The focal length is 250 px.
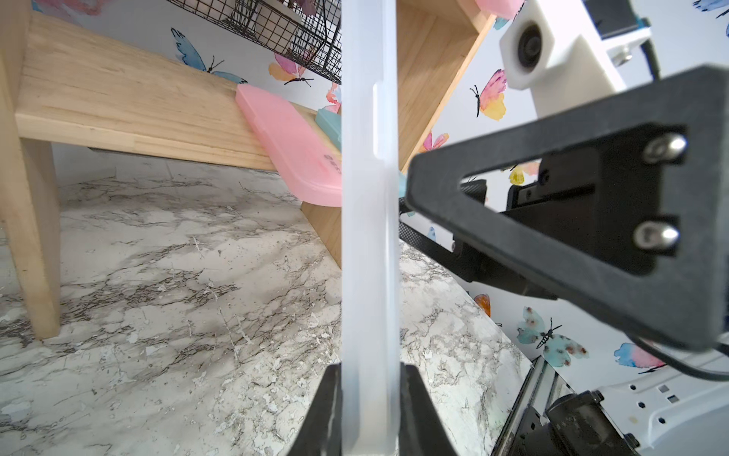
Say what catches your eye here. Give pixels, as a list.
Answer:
- translucent white pencil case (368, 237)

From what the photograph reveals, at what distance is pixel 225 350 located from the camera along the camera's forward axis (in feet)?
1.023

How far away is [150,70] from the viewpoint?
26.7 cm

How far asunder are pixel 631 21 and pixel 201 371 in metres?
0.408

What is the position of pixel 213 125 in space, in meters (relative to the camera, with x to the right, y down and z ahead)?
(-0.150, -0.097, 0.247)

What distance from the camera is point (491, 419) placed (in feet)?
1.421

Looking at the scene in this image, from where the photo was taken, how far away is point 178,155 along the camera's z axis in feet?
0.684

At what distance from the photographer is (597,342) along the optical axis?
1.933 ft

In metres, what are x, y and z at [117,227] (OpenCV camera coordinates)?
(-0.352, -0.007, 0.359)

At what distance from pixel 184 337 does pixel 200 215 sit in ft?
0.718

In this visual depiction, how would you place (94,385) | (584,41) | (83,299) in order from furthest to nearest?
(83,299), (94,385), (584,41)

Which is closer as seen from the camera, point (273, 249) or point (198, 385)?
point (198, 385)

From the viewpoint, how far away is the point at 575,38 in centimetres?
10.4

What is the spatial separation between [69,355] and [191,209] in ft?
0.825

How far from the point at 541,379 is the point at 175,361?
2.257 feet

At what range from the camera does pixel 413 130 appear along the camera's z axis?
0.397 metres

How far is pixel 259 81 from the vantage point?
0.564m

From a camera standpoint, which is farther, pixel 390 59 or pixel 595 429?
pixel 595 429
